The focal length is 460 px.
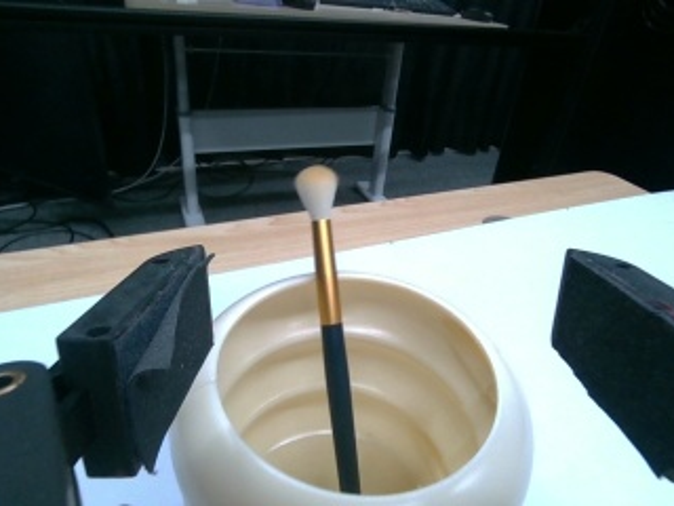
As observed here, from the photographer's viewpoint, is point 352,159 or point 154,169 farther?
point 352,159

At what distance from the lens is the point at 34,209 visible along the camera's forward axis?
1655mm

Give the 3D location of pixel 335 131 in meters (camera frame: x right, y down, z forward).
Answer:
(-0.004, -0.460, 1.731)

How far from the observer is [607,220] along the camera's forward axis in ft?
1.437

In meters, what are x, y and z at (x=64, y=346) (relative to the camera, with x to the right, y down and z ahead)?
(-0.039, 0.013, 0.065)

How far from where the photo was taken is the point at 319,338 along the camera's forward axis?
0.531ft

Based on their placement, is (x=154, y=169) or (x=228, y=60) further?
(x=154, y=169)

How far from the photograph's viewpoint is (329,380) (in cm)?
14.4

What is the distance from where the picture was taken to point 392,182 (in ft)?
6.824

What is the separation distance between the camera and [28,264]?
329mm

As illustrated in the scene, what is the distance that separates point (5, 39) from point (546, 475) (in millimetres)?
1613

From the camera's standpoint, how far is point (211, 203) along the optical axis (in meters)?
1.800

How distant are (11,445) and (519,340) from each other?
0.930 feet

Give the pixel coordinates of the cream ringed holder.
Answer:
(399,422)

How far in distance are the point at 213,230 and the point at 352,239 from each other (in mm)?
119

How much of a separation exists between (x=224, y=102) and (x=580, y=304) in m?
1.618

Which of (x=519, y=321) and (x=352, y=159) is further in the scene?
(x=352, y=159)

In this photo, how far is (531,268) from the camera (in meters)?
0.357
